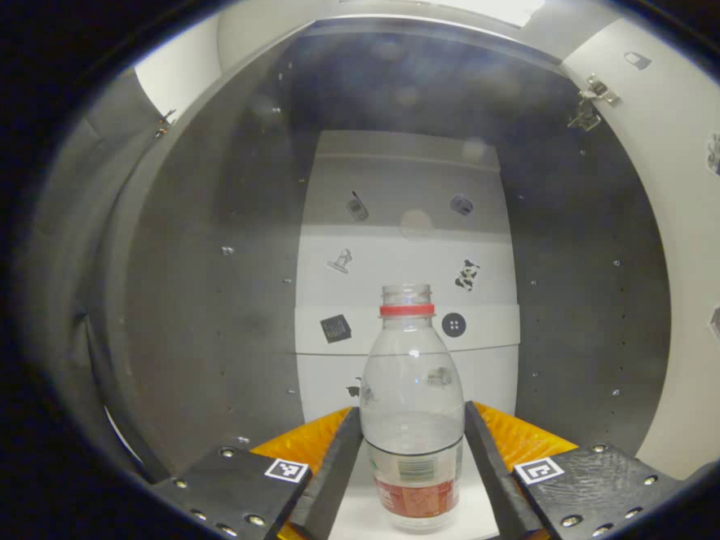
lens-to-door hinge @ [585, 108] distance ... 179mm
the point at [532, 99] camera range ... 272mm
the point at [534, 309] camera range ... 337mm
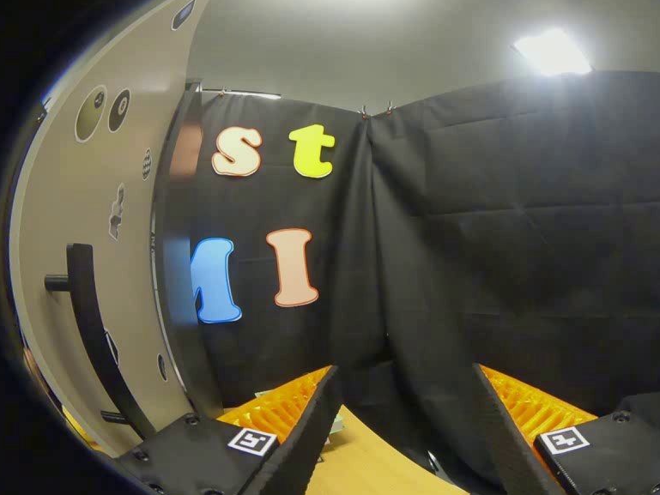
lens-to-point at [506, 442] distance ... 61mm
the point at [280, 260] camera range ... 905mm
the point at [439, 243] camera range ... 763mm
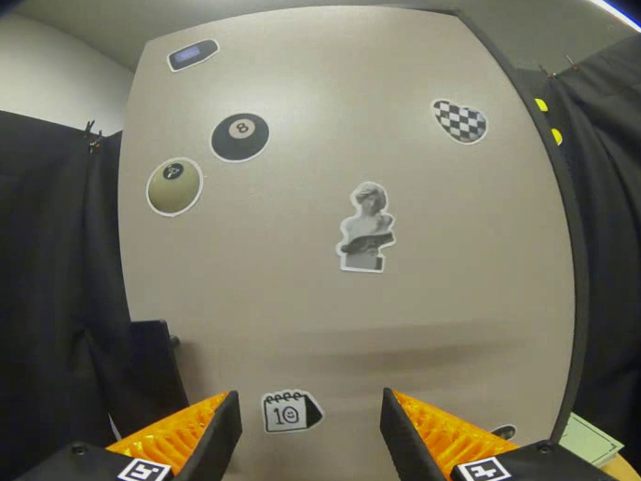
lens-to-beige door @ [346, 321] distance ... 177mm
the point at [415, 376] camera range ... 168mm
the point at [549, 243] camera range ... 177mm
